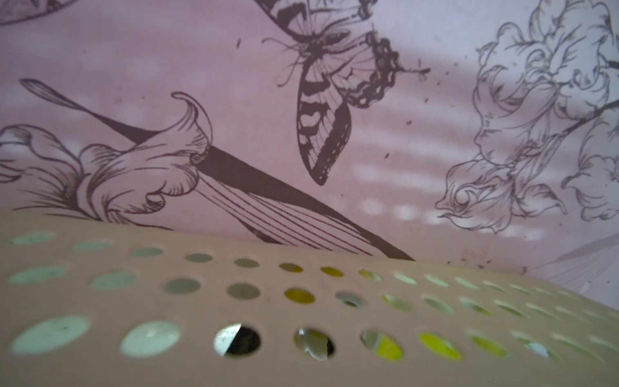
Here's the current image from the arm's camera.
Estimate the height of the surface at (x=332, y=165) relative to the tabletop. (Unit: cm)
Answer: ~0.0 cm
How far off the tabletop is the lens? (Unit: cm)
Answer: ~9.0 cm
